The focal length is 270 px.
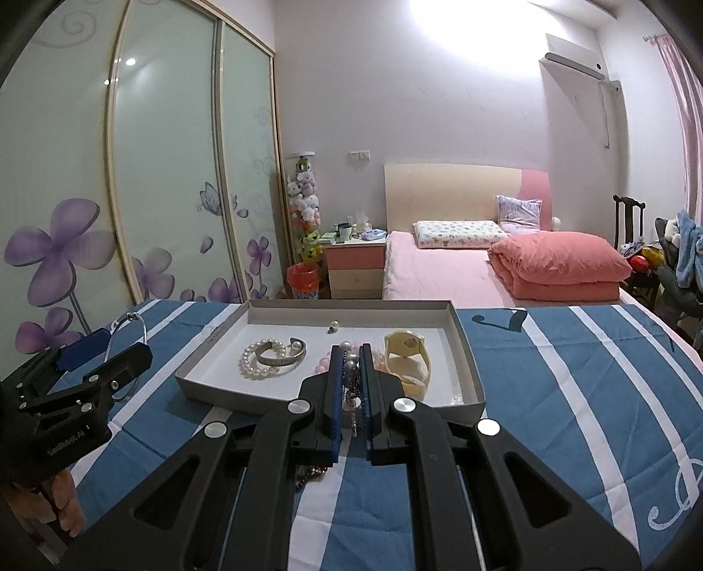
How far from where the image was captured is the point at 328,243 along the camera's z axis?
6.743ft

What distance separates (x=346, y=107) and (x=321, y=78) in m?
0.377

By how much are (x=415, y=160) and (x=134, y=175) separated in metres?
1.959

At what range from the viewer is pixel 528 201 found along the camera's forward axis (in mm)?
1825

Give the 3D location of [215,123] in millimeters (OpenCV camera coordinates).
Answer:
(-813, -968, 1266)

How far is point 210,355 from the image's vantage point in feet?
1.067

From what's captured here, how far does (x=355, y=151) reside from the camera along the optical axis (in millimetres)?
2055

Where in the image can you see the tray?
(278, 396)

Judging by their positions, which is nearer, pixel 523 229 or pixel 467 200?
pixel 523 229

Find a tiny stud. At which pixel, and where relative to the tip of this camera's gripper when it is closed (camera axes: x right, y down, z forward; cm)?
(334, 327), offset (-2.5, 2.5, 26.4)

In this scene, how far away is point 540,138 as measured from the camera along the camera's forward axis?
1.698m

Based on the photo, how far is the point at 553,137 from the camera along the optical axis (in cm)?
165.7

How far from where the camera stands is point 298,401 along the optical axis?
0.260ft

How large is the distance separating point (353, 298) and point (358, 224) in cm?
59.6

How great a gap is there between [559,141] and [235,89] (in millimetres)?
2700

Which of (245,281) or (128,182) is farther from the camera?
(245,281)

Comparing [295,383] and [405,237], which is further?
[405,237]

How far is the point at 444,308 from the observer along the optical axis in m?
0.388

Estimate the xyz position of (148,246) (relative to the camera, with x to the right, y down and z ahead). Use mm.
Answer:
(-875, -168, 923)
